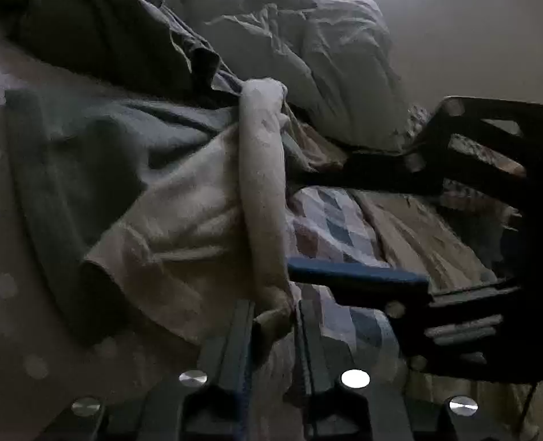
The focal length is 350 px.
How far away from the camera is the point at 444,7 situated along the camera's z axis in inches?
50.87

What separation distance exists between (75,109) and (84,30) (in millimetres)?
87

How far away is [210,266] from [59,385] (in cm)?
8.2

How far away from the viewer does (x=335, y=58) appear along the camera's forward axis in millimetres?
674

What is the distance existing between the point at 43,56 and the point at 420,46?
163.3cm

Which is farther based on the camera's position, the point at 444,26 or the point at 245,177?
the point at 444,26

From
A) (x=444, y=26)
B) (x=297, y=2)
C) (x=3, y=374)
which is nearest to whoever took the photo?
(x=3, y=374)

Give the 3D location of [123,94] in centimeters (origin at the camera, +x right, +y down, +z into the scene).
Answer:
(-9.8, -8.4, 21.0)

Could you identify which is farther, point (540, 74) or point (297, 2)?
point (540, 74)

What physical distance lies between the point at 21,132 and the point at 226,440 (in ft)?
0.453

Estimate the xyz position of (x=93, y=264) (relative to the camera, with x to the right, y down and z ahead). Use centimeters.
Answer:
(-6.5, 1.6, 11.6)

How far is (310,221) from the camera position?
265mm

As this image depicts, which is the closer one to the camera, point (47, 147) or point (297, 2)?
point (47, 147)

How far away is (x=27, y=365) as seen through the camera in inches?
3.70

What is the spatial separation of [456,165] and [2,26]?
1.024 ft

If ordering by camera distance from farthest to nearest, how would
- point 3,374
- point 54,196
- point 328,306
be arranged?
point 328,306 → point 54,196 → point 3,374

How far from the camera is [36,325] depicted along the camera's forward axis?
10.1cm

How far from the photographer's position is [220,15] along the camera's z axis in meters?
0.683

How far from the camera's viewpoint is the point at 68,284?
0.366 feet

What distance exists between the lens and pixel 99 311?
11.8 cm

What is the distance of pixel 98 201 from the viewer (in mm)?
128

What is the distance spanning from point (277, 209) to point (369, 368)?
0.382 ft

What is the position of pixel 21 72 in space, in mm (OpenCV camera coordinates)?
(-143, -85, 151)
